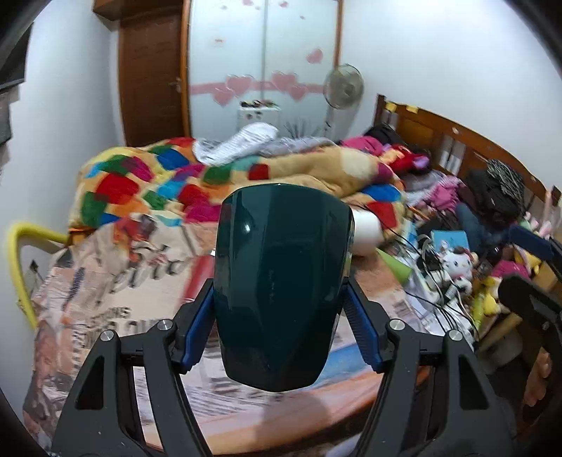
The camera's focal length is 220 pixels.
Operator: So how far is the surface at (101, 258) from the surface at (239, 79)?
1) 111.1 inches 2) 75.3 inches
Robot: 2) 75.3 inches
Operator: Camera-to-surface at (219, 372) range?
1) 9.1 inches 2) 13.1 inches
Robot: 1) 9.1 inches
Operator: Quick one: depth of the surface at (238, 216)?
1) 3.3 inches 2) 1.7 inches 3) 0.9 inches 4) 0.4 inches
Robot: 1) 3.3 inches
Operator: I'd like the distance from the camera to the surface at (239, 79).
1) 65.7 inches 2) 42.1 inches
Robot: 1) 65.7 inches
Operator: Find the depth of the surface at (101, 258).
1) 50.9 inches 2) 84.7 inches 3) 18.4 inches 4) 30.6 inches
Robot: 3) 18.4 inches
